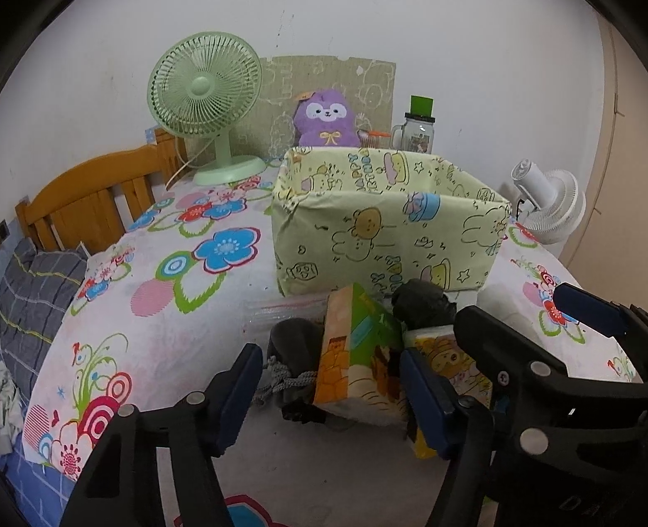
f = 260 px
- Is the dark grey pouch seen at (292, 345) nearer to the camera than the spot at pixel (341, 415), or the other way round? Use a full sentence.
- Between the dark grey pouch seen at (292, 345) and the spot at pixel (341, 415), the nearer to the camera turns out to be the spot at pixel (341, 415).
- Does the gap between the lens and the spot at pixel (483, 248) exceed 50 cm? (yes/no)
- No.
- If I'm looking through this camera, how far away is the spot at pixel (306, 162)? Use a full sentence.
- The spot at pixel (306, 162) lies at roughly 28.2 cm from the camera.
